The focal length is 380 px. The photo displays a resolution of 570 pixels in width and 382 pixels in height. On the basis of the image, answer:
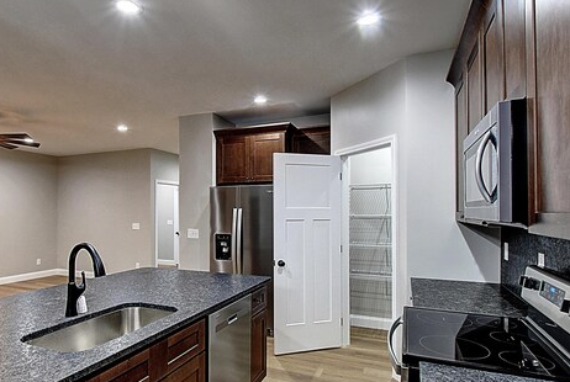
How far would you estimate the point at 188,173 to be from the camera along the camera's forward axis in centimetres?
485

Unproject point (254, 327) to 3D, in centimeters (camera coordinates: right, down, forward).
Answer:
(-23, 99, 267)

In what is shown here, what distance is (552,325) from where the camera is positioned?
1553 mm

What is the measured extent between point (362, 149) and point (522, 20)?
7.92ft

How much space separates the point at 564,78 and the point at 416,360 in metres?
0.99

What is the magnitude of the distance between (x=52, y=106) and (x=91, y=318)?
138 inches

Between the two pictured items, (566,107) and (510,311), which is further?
(510,311)

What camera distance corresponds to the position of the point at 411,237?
3149 mm

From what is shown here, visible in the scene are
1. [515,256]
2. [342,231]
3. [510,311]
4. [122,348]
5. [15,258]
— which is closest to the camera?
[122,348]

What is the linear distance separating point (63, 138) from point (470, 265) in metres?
6.17

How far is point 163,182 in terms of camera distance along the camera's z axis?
7583 mm

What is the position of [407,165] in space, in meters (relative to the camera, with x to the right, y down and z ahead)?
(0.97, -0.19, 3.20)

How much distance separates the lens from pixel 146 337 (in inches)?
57.4

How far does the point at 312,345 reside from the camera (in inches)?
149

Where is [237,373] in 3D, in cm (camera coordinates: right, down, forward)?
(-31, 118, 234)

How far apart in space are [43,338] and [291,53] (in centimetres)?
265

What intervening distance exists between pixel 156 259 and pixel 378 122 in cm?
523

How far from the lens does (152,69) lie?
10.9ft

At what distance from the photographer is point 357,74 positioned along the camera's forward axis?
12.1 feet

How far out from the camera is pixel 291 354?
369cm

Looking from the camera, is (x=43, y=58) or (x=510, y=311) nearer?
(x=510, y=311)

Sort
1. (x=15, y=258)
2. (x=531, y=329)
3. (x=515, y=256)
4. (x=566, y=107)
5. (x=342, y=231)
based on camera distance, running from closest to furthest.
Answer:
(x=566, y=107) → (x=531, y=329) → (x=515, y=256) → (x=342, y=231) → (x=15, y=258)
